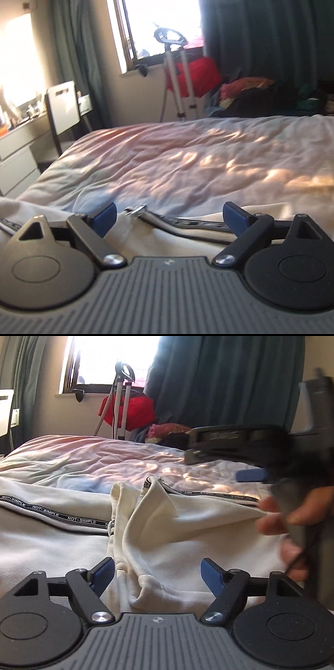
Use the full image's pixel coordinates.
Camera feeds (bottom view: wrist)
1. What's the depth to the spot at pixel [18, 512]?
20.2 cm
2. What's the z-distance of the cream zip jacket at [28, 541] from the camera?
17.6 cm
3. How far would I have to move to get from the cream zip jacket at [28, 541] to the cream cloth at [152, 521] in a straight line?
15.2 cm
4. Is the cream cloth at [152, 521] located more distant from the camera compared to the spot at pixel [90, 559]?
yes
5. What distance is the spot at pixel [90, 379] from the camera at?
148.9 cm
